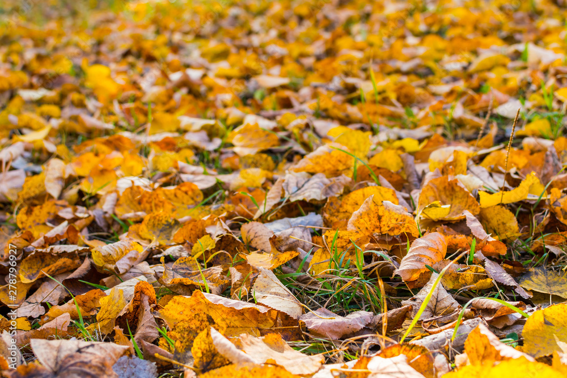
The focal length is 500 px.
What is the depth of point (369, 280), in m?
0.452
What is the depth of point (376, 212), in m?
0.454
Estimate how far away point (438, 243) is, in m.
0.422
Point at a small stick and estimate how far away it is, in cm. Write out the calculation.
Location: (508, 152)
Opposite edges: (500, 203), (518, 107)
Span in pixels = √((518 - 500)² + (203 - 107)²) = 98 px
Actual span ≈ 8.9 cm
Depth = focal length × actual span / span in pixels = 500 × 8.9 / 98 = 45.4 cm
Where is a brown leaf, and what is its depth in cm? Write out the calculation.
Location: (335, 322)
Opposite edges: (300, 319), (370, 321)
Span in pixels = √((370 - 300)² + (321 - 319)²) = 70 px
Actual span ≈ 5.7 cm
Depth = focal length × actual span / span in pixels = 500 × 5.7 / 70 = 40.7 cm
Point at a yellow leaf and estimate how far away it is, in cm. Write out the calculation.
Location: (489, 348)
Opposite edges: (465, 341), (534, 360)
Span in pixels = √((534 - 465)² + (360 - 341)²) = 72 px
Actual span ≈ 5.0 cm
Depth = focal length × actual span / span in pixels = 500 × 5.0 / 72 = 34.7 cm
